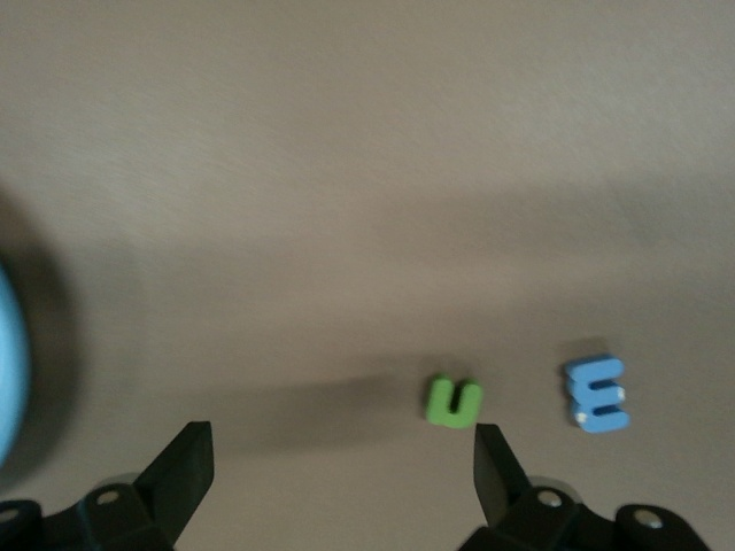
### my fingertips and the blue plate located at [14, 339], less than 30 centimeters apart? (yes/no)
yes

